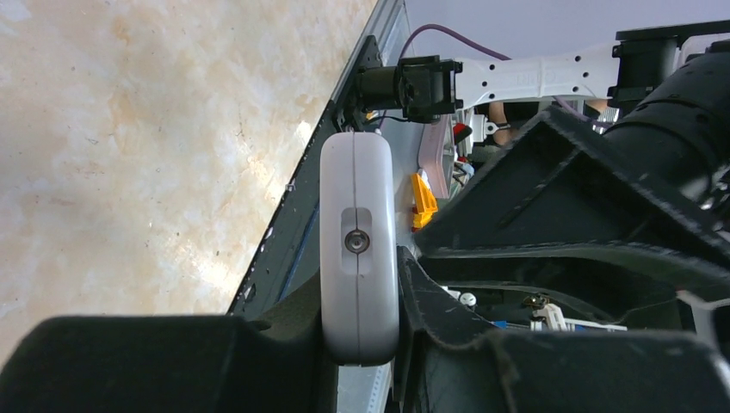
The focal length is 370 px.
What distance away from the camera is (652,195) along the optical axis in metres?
0.15

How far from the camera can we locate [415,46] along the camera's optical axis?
0.83 metres

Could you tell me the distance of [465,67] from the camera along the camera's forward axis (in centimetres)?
48.0

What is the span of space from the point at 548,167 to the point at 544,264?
7.4 centimetres

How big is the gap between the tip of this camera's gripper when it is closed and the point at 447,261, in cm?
8.0

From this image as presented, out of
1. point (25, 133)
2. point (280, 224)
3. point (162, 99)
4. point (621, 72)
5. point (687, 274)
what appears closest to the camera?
point (687, 274)

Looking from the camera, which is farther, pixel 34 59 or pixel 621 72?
pixel 621 72

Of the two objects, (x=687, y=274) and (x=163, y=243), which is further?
(x=163, y=243)

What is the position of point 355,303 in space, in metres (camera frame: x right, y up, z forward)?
(-0.003, -0.020, 0.076)

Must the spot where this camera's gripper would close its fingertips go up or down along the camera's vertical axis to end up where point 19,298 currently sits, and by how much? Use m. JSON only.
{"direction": "down", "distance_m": 0.028}

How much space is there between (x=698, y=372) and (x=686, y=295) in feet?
0.53

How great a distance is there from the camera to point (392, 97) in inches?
20.98

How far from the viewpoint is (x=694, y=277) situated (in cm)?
14.1

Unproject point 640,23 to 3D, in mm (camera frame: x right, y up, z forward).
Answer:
(489, 333, 669)

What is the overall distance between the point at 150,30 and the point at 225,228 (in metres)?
0.16

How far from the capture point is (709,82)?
0.20 meters

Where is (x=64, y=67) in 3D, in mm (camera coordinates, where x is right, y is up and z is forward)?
(-168, 76, 202)

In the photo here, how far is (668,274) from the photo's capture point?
0.489 ft

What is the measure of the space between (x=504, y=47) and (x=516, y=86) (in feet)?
1.19

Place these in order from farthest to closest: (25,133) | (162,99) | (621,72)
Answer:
(621,72)
(162,99)
(25,133)

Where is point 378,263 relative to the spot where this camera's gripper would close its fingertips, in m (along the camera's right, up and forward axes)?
(0.002, 0.007, -0.072)

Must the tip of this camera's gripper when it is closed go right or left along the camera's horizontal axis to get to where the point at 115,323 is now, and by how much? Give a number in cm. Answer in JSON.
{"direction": "left", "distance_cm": 2.3}

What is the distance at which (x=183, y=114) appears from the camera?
10.92 inches

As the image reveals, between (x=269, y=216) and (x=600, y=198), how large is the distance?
0.997 ft

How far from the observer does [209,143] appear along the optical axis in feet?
0.99

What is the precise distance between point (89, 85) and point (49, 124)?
3.3 cm

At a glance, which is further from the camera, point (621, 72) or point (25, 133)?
point (621, 72)
